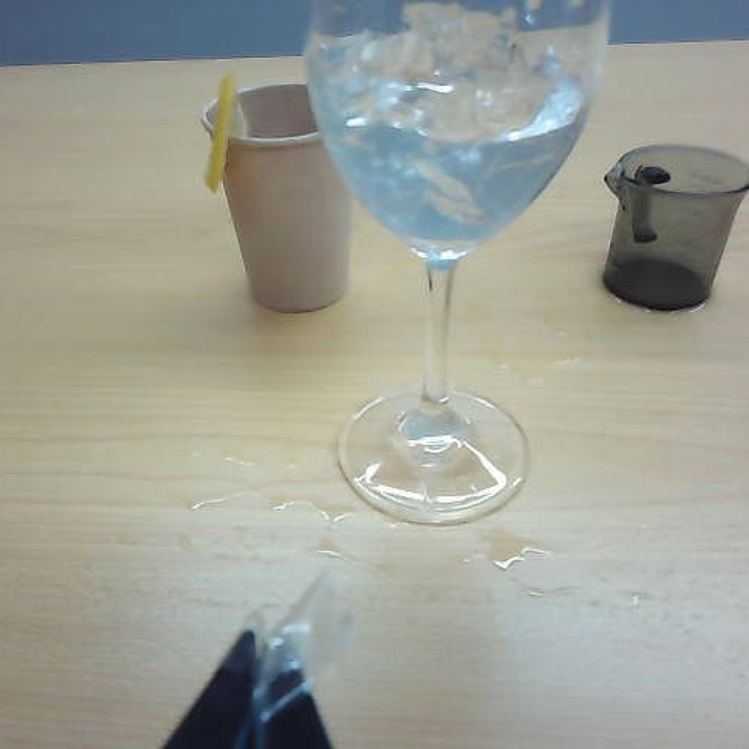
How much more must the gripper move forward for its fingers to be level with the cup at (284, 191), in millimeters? Roughly 248 millimeters.
